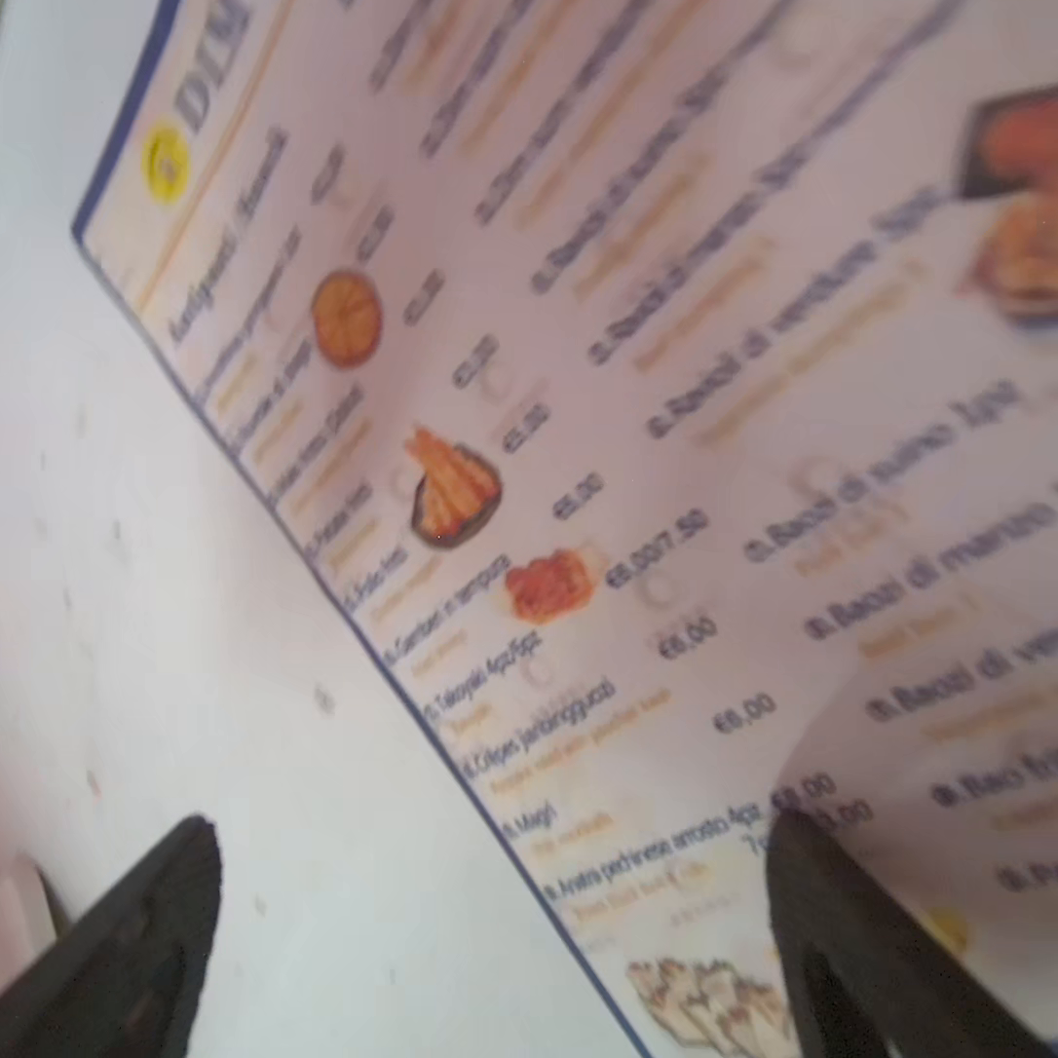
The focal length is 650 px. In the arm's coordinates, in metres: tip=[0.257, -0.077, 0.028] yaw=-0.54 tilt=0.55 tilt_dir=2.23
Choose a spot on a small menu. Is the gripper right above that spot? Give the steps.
Small menu: at (809, 400)
Going straight down, the gripper lands at: (568, 754)
Offset right in the image: about 0.031 m
Offset up in the image: about 0.061 m
Image right, in the arm's axes = (cos(yaw), sin(yaw)) = (cos(-0.54), sin(-0.54)) = (0.858, -0.514)
Image up, in the arm's axes = (-sin(yaw), cos(yaw)) = (0.514, 0.858)
Move = offset right * image right + offset up * image up = 0.031 * (0.858, -0.514) + 0.061 * (0.514, 0.858) = (0.058, 0.036) m
Target = tip + move = (0.257, -0.077) + (0.058, 0.036) = (0.315, -0.041) m
Length of the move = sqrt(0.058^2 + 0.036^2) = 0.068 m
Lined up (within 0.02 m)? 0.068 >= 0.02, so no
